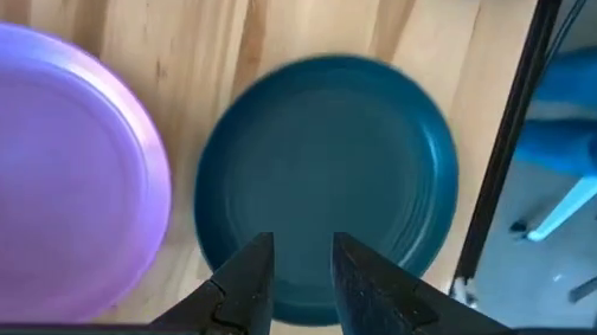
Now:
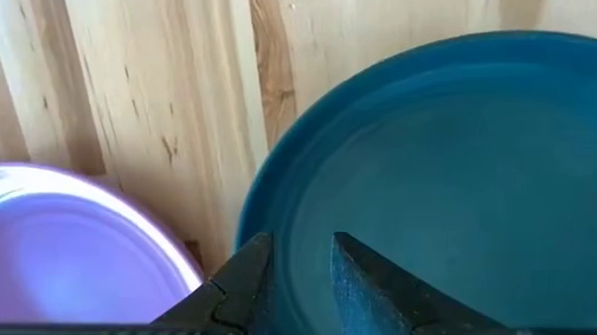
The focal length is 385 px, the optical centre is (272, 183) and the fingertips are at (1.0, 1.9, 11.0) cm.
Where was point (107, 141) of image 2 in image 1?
[110, 48]
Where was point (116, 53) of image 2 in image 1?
out of view
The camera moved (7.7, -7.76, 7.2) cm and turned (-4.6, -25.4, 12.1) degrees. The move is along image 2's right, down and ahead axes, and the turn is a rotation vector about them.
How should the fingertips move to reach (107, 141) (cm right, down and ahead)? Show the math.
In image 1: (110, 48)
Lens distortion: small
Corrected for the turn = (110, 48) rotated by (4.6, 25.4, -12.1) degrees = (261, 44)
Disparity in x = 261 − 107 = 154 px
Pixels from centre = 261 − 272 = -11 px
Depth = (focal length × move right − pixels from centre × move ahead) ÷ disparity = (385 × 7.7 − (-11) × 7.2) ÷ 154 = (2964.5 − (-79.2)) ÷ 154 = 3043.7 ÷ 154 = 19.8 cm
Right of the camera = (x − centre x) × depth ÷ focal length = (107 − 272) × 19.8 ÷ 385 = -8.5 cm
Down from the camera = (y − centre y) × depth ÷ focal length = (141 − 183) × 19.8 ÷ 385 = -2.2 cm
From the fingertips = (right, down, depth) − fingertips = (-8.5, -2.2, 19.8) − (1.0, 1.9, 11.0) = (-9.5, -4.1, 8.8) cm
Is that point where the fingertips would close? no
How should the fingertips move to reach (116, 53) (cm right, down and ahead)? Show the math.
In image 1: out of view, so can't triangulate
Depth by eye ≈ 18.4 cm
Right of the camera = (x − centre x) × depth ÷ focal length = (116 − 272) × 18.4 ÷ 385 = -7.5 cm
Down from the camera = (y − centre y) × depth ÷ focal length = (53 − 183) × 18.4 ÷ 385 = -6.2 cm
From the fingertips = (right, down, depth) − fingertips = (-7.5, -6.2, 18.4) − (1.0, 1.9, 11.0) = (-8.5, -8.1, 7.4) cm
Is that point where the fingertips would close? no
